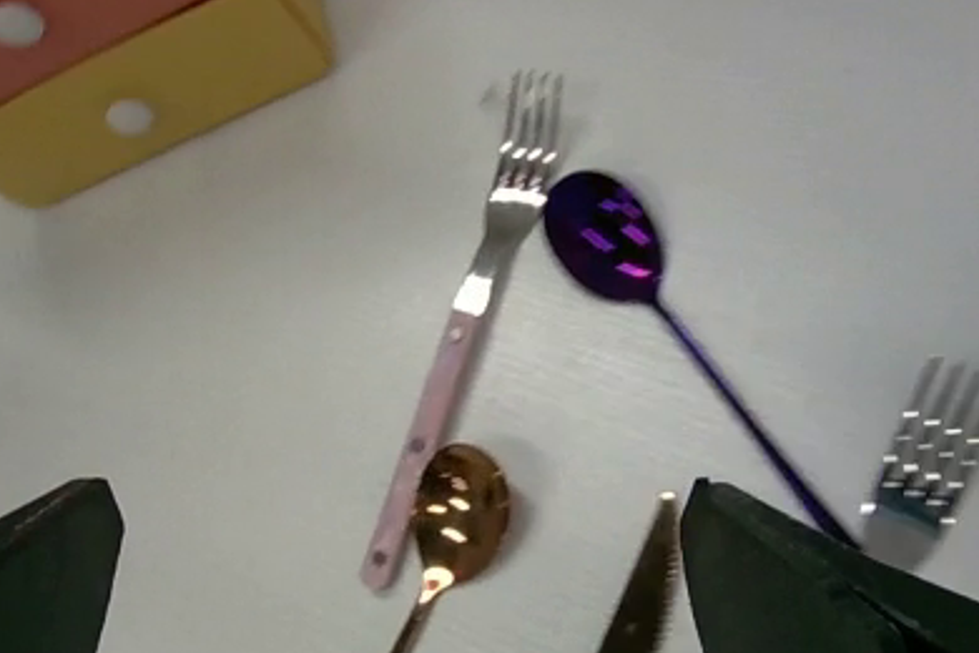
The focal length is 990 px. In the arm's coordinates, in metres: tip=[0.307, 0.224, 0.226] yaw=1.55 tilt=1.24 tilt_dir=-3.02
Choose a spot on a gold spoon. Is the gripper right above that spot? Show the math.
Gold spoon: at (460, 506)
Where the gripper would land: (648, 631)
Offset right in the image ≈ -0.058 m
Offset up in the image ≈ 0.044 m
Image right, in the arm's axes = (cos(yaw), sin(yaw)) = (cos(1.55), sin(1.55)) = (0.021, 1.000)
Image up, in the arm's axes = (-sin(yaw), cos(yaw)) = (-1.000, 0.021)
Move = offset right × image right + offset up × image up = -0.058 × (0.021, 1.000) + 0.044 × (-1.000, 0.021) = (-0.045, -0.057) m
Target = tip + move = (0.307, 0.224) + (-0.045, -0.057) = (0.262, 0.167) m
Length of the move = √((-0.045)² + (-0.057)²) = 0.073 m
Lined up (within 0.02 m)? 0.073 ≥ 0.02, so no
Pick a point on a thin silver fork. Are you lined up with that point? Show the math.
Thin silver fork: at (528, 154)
Where the gripper would land: (648, 631)
Offset right in the image ≈ -0.031 m
Offset up in the image ≈ 0.193 m
Image right, in the arm's axes = (cos(yaw), sin(yaw)) = (cos(1.55), sin(1.55)) = (0.021, 1.000)
Image up, in the arm's axes = (-sin(yaw), cos(yaw)) = (-1.000, 0.021)
Move = offset right × image right + offset up × image up = -0.031 × (0.021, 1.000) + 0.193 × (-1.000, 0.021) = (-0.194, -0.027) m
Target = tip + move = (0.307, 0.224) + (-0.194, -0.027) = (0.113, 0.197) m
Length of the move = √((-0.194)² + (-0.027)²) = 0.196 m
Lined up (within 0.02 m)? 0.196 ≥ 0.02, so no
